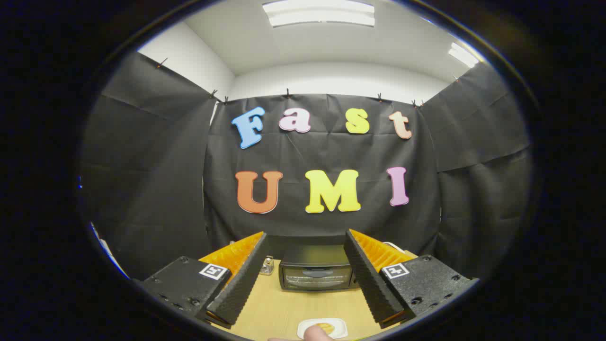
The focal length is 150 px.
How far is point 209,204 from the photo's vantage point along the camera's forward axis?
85.6cm

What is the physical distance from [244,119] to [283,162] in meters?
0.52

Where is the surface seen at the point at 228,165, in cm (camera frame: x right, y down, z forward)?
(-53.3, -5.7, 93.2)

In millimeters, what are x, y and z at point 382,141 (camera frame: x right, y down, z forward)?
(571, -270, 1039)

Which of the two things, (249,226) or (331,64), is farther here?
(331,64)

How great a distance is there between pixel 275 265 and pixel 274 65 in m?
2.67

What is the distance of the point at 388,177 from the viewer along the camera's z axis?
3.122ft

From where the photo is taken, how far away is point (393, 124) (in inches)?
42.58

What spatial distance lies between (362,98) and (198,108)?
1373 millimetres

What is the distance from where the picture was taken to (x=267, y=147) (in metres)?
1.00

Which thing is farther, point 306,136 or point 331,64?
point 331,64

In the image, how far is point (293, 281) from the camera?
16.56 inches

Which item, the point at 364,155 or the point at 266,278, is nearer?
the point at 266,278

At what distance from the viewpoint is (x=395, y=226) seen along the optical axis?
86.2 centimetres

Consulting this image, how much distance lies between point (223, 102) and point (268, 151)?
734mm

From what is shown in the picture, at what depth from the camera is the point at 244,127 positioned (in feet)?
3.33

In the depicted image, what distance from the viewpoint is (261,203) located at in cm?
88.7

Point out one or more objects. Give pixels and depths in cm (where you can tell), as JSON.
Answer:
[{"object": "small glass jar", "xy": [267, 265]}, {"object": "small white plate", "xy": [337, 327]}, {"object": "toaster oven", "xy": [316, 273], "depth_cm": 42.5}, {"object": "desk", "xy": [280, 308]}, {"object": "person", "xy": [315, 334]}]
